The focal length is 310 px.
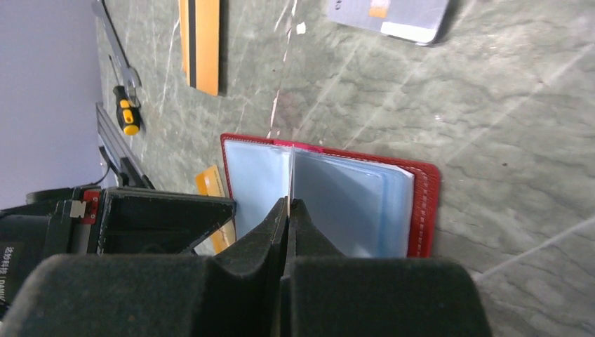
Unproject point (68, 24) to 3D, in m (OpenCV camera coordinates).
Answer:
(-0.402, -0.245, 0.516)

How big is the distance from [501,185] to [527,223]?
0.01m

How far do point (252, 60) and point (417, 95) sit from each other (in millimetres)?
116

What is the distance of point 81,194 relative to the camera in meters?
0.18

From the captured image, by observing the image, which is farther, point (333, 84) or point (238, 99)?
point (238, 99)

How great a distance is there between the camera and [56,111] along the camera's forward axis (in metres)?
0.57

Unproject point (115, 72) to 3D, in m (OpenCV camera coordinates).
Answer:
(-0.284, -0.142, 0.456)

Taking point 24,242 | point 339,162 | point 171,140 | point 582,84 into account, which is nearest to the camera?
point 582,84

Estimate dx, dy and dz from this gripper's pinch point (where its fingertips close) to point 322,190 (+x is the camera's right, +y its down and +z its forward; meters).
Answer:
(0.016, -0.006, 0.009)

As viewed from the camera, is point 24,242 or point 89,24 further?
point 89,24

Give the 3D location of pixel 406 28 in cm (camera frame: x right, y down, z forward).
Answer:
(3.8, -5.1, 11.1)

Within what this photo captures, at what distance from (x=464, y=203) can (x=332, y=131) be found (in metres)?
0.07

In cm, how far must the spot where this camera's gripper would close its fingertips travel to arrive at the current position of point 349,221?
3.0

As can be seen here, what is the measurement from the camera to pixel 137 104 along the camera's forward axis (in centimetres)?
39.9

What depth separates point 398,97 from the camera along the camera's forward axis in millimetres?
126

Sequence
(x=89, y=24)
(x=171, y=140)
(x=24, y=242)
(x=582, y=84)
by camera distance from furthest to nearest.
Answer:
(x=89, y=24) > (x=171, y=140) > (x=24, y=242) > (x=582, y=84)

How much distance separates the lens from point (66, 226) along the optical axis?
6.65 inches

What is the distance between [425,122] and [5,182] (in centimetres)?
77.0

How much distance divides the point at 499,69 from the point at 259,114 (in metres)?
0.14

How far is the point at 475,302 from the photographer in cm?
3.0

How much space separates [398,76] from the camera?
4.89 inches

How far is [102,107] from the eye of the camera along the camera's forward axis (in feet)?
1.95

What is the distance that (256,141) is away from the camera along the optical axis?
21.0cm

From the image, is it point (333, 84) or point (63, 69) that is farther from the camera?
point (63, 69)

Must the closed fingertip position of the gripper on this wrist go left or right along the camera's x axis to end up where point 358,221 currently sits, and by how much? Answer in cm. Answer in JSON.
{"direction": "right", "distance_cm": 3.3}

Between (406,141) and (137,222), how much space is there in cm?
16.7

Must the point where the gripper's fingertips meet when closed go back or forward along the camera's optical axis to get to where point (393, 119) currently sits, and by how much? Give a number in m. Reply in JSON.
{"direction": "back", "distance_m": 0.020}
